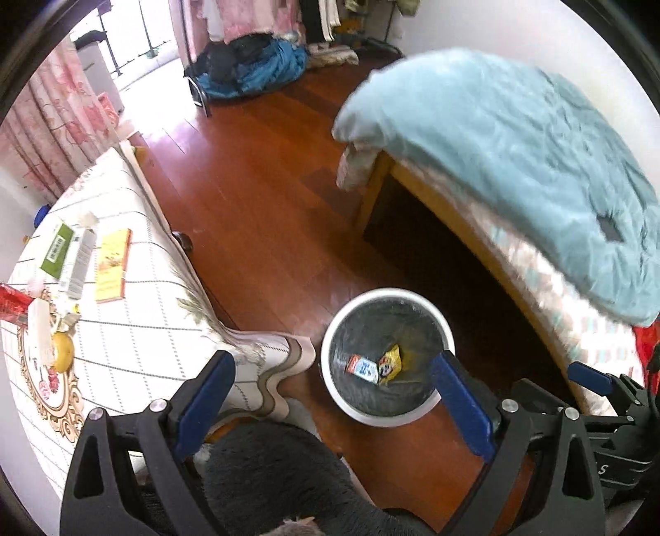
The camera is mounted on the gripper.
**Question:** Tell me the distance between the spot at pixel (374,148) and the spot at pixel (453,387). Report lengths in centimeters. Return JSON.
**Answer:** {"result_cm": 47.7}

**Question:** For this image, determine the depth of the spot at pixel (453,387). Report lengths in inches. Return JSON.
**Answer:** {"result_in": 3.3}

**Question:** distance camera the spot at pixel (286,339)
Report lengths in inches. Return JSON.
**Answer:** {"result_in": 15.7}

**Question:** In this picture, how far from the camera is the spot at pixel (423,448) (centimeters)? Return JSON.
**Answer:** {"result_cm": 60.5}

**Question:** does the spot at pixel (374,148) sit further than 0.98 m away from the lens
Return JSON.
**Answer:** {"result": false}

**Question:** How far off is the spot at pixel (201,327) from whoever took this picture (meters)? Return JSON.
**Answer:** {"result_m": 0.254}

